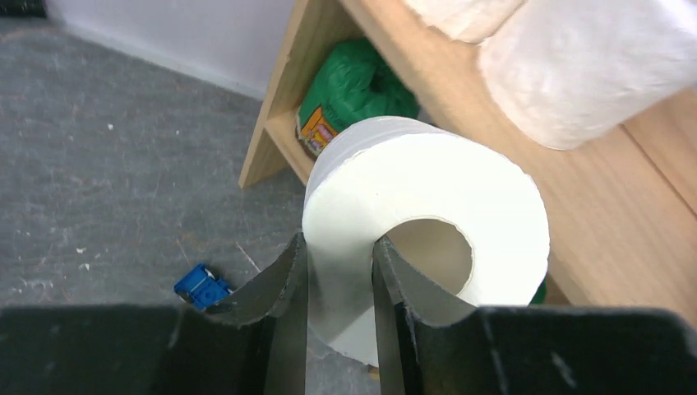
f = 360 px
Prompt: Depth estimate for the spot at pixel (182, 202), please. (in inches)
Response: roughly 22.3 inches

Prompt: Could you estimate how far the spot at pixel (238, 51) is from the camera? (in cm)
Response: roughly 63.7 centimetres

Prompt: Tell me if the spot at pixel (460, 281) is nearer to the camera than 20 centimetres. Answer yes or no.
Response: yes

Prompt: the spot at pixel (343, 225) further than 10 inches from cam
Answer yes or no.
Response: no

